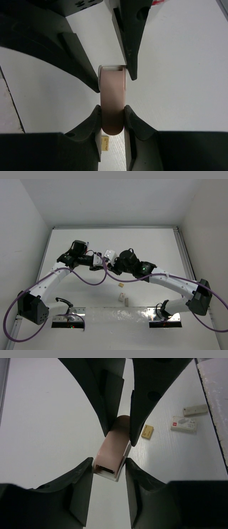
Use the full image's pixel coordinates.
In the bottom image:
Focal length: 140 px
the white eraser at pixel x=195, y=410 aperture needed: 1 in
camera depth of the red label at pixel x=174, y=424: 13 in
